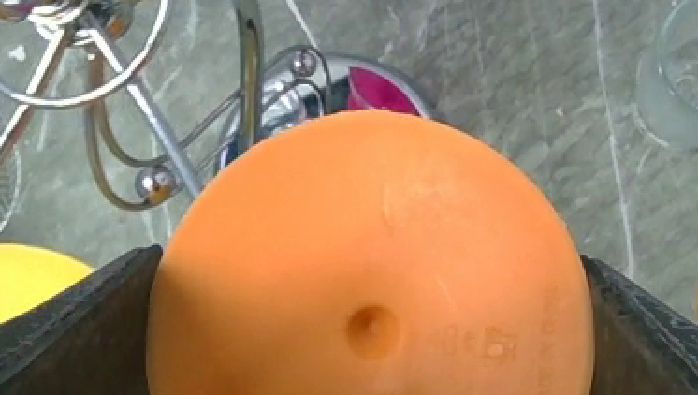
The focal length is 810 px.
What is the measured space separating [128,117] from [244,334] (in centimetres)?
43.8

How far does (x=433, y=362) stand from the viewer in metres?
0.12

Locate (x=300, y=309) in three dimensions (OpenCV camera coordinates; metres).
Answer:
(-0.007, 0.017, 0.127)

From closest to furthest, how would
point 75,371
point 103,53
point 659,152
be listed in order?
point 75,371 → point 103,53 → point 659,152

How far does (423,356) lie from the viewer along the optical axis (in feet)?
0.41

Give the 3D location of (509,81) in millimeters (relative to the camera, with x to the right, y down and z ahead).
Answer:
(101, -73, 499)

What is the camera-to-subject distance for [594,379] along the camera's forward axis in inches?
5.05

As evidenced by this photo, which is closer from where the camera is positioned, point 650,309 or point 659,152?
point 650,309

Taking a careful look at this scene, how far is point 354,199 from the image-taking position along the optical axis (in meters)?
0.13

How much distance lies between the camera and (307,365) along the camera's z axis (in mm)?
126

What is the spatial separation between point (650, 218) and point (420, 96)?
0.517 ft

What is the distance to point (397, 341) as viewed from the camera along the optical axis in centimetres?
12.6

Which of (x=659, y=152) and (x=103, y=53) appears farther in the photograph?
(x=659, y=152)

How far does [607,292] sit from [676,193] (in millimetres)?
388

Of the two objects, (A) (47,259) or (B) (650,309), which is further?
(A) (47,259)

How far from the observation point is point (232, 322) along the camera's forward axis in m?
0.13

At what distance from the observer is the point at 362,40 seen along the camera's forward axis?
51.8 cm

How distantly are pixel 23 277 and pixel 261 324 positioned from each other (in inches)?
2.69

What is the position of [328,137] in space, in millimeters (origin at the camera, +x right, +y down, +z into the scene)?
(-3, -10, 133)

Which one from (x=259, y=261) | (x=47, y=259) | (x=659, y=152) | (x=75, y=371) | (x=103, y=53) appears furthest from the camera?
(x=659, y=152)

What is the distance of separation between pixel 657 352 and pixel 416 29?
17.10 inches

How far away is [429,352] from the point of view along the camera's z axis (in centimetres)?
12.5

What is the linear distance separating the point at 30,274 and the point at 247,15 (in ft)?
0.52
